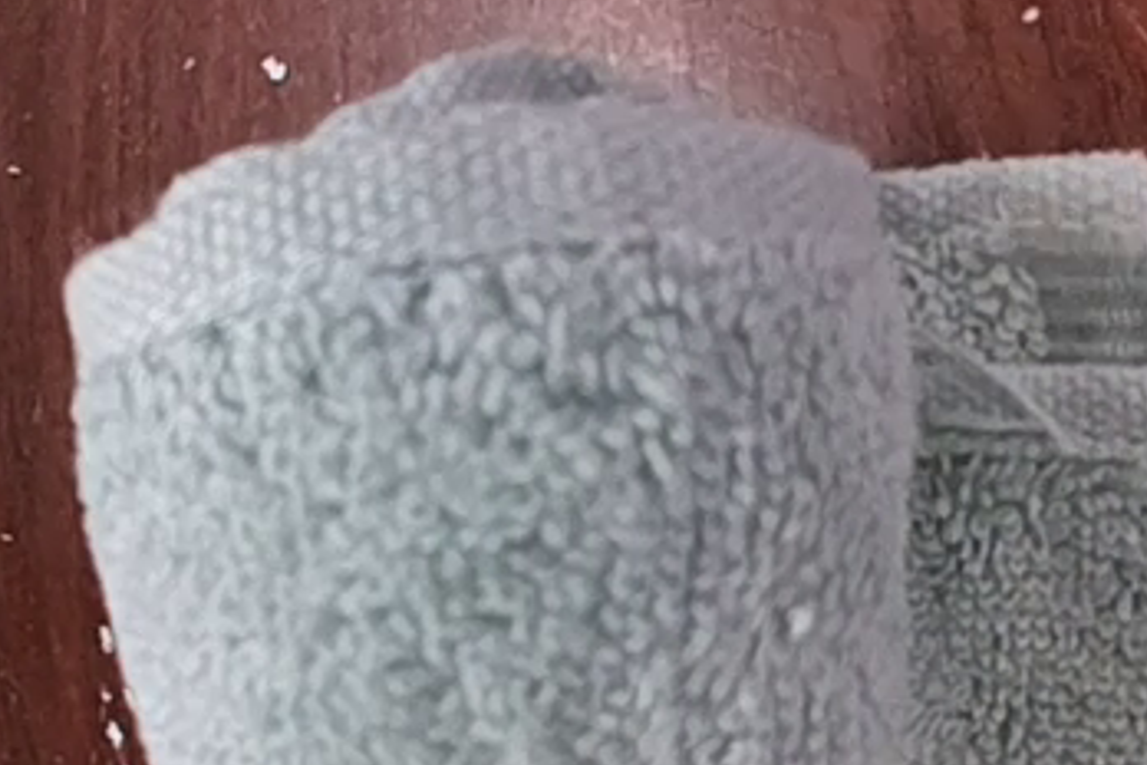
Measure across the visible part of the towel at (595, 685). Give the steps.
True size ≈ 4.3 cm
Edge pixels: (140, 712), (903, 667)
Size in the image = sqrt((903 - 140)^2 + (712 - 667)^2) = 764 px
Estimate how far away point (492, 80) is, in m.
0.062
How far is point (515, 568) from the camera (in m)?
0.052
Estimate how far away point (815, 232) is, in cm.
5.6
